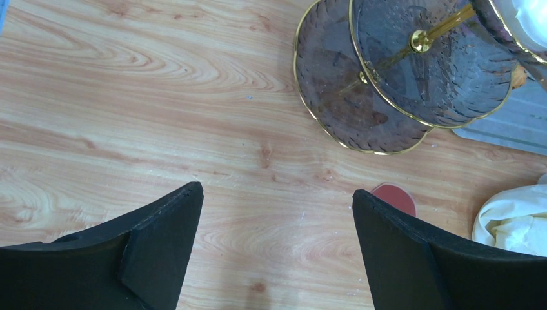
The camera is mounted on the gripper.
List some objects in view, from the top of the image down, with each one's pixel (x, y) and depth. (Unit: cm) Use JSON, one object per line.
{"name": "brown food item", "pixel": [519, 77], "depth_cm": 45.9}
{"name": "gray plastic tray", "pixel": [520, 124], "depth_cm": 46.7}
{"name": "white cloth", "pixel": [515, 220], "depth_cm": 37.8}

